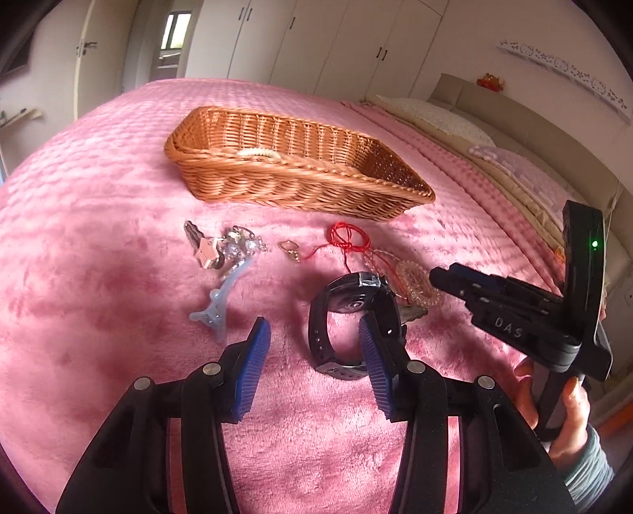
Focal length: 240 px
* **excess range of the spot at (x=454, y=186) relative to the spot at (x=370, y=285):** 0.46 meters
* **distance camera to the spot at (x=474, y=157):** 0.76 meters
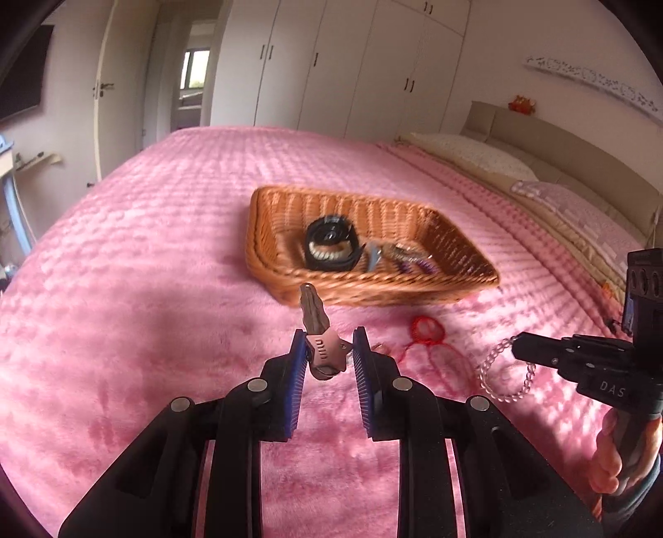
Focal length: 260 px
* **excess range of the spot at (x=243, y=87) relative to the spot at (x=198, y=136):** 0.63 meters
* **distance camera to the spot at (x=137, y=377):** 0.14 meters
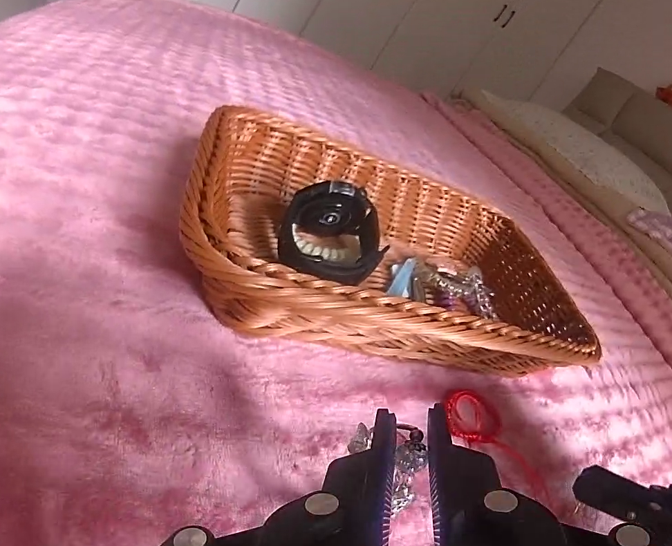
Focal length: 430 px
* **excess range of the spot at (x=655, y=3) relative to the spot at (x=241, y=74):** 0.89 meters
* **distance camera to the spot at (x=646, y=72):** 1.53 meters
